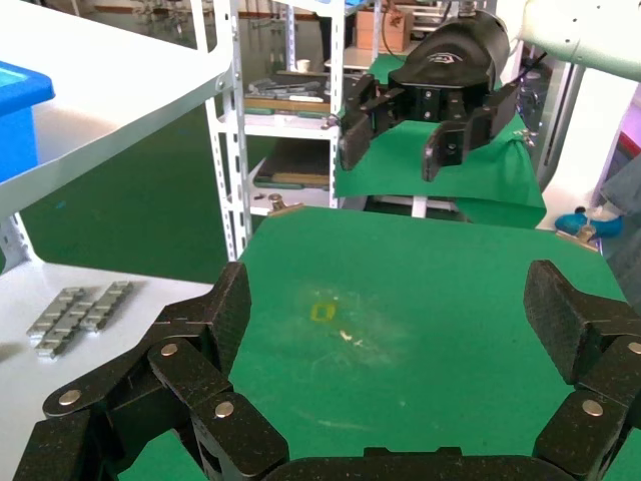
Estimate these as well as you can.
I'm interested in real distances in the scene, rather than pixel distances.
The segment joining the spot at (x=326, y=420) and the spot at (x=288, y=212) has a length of 43 cm.
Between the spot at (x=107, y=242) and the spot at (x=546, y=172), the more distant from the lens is the spot at (x=107, y=242).
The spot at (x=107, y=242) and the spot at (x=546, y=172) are 195 cm apart.
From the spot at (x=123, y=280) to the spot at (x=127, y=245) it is 133 cm.
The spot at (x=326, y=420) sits 45 cm from the camera.
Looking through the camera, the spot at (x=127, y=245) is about 204 cm away.
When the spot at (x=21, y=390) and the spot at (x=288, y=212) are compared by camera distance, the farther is the spot at (x=288, y=212).
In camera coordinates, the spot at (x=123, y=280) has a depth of 81 cm.
